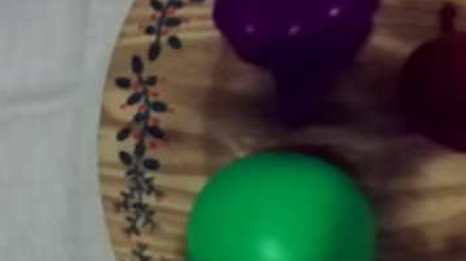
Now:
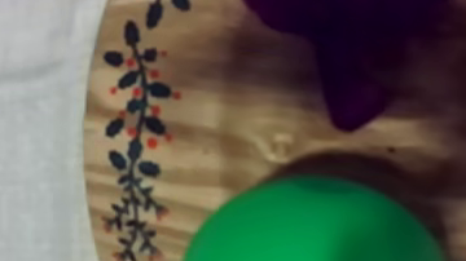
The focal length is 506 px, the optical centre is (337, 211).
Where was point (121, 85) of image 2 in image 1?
[128, 103]
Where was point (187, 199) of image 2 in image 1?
[179, 186]
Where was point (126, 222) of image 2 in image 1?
[131, 205]
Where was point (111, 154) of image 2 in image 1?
[121, 153]
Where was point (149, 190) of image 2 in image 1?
[151, 179]
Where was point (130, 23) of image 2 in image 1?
[135, 57]
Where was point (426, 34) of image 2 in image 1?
[350, 64]
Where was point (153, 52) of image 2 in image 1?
[154, 78]
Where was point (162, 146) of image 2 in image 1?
[161, 147]
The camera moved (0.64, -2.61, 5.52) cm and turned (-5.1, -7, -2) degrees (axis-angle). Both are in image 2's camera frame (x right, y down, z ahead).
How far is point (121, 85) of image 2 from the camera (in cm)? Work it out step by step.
In image 1: (128, 103)
Lens distortion: too large to triangulate
Depth ≈ 14.4 cm
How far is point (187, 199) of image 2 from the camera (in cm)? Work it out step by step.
In image 1: (179, 186)
Lens distortion: too large to triangulate
Depth ≈ 14.6 cm
